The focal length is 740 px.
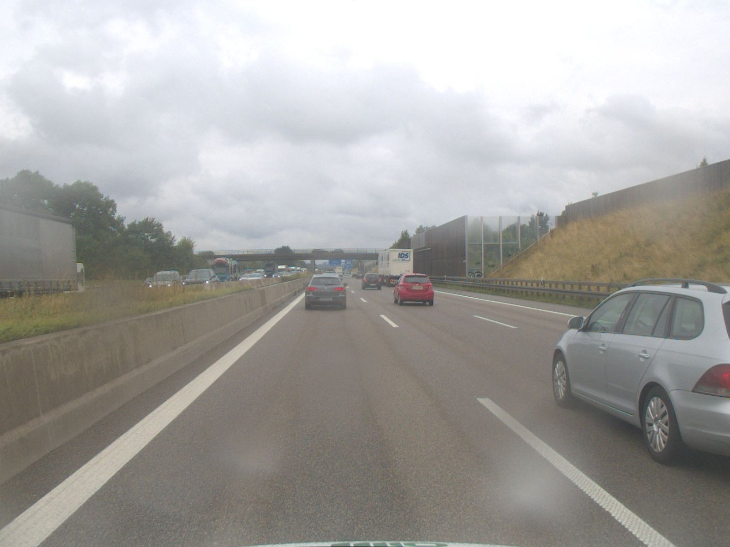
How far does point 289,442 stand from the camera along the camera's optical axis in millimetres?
6646

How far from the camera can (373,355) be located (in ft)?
45.4

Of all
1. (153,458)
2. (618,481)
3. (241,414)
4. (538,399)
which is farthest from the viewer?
(538,399)

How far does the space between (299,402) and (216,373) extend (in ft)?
9.08

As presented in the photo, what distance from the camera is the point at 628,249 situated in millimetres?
50130

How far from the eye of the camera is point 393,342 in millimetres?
16276

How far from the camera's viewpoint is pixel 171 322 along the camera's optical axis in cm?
1141

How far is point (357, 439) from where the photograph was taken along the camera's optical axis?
270 inches

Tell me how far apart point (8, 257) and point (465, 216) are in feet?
183

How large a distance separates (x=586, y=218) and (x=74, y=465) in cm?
7180

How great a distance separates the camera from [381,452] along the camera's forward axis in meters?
6.35

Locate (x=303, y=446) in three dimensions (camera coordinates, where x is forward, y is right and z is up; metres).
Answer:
(6.59, -0.55, -1.47)

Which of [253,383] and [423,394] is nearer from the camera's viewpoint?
[423,394]

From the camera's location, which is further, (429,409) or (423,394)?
(423,394)

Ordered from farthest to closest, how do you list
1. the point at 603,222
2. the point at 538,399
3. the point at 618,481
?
the point at 603,222
the point at 538,399
the point at 618,481

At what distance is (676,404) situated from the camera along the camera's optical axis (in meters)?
5.87

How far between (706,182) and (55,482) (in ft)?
169

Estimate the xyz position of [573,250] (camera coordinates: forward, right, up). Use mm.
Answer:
(62417, 17527, 1839)

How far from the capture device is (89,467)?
18.8 ft

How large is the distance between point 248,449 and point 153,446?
0.89m

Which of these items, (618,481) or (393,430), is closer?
(618,481)

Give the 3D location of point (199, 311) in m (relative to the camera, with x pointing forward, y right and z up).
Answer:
(13.86, -3.12, -0.69)

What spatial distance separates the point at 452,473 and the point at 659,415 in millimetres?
1910
